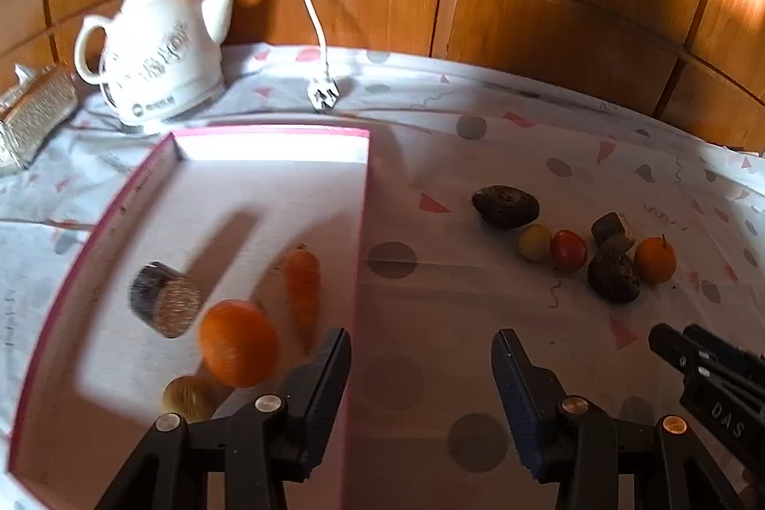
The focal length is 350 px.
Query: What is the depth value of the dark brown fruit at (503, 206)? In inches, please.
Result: 9.5
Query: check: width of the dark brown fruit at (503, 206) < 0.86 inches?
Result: No
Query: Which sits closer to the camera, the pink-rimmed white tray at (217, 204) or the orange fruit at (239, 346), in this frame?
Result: orange fruit
